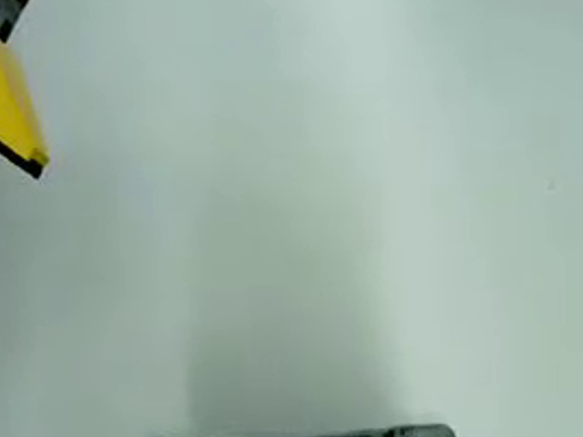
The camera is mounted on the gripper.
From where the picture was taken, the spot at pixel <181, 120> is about 25.9 centimetres away.
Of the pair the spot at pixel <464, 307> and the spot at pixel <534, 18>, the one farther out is the spot at pixel <534, 18>.
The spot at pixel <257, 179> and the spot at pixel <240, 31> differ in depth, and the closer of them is the spot at pixel <257, 179>.
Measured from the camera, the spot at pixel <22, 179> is 26.5 centimetres away.
